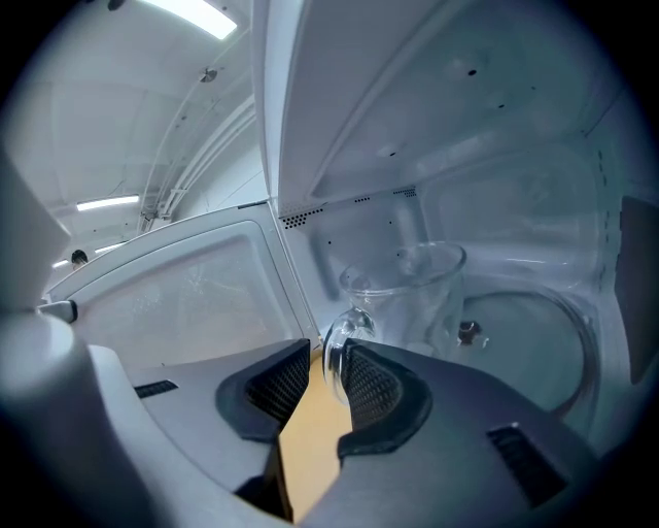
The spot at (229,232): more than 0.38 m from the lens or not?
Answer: no
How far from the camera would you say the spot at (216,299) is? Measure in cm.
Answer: ~16.5 cm
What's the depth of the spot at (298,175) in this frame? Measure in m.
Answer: ~0.092 m
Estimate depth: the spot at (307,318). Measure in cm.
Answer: ~22.8 cm
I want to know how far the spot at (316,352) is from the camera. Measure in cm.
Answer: ~23.4 cm
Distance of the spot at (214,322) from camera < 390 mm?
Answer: yes
